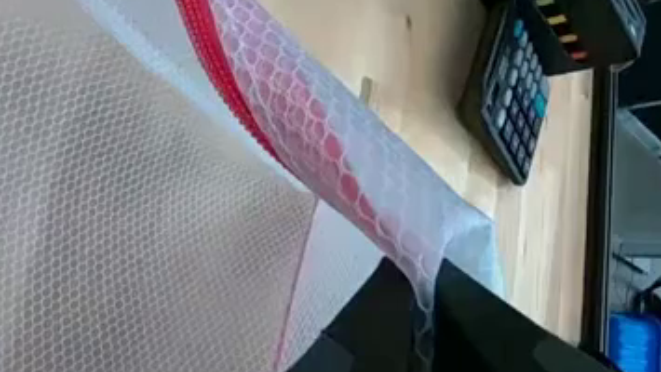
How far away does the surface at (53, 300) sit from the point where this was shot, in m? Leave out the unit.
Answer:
0.259
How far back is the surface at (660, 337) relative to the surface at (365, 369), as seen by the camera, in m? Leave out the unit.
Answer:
1.513
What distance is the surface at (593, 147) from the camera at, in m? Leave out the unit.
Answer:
0.659
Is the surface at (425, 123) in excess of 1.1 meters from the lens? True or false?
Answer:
False
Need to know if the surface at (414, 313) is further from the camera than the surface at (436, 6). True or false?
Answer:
False
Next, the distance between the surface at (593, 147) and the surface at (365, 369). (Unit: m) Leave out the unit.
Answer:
0.663
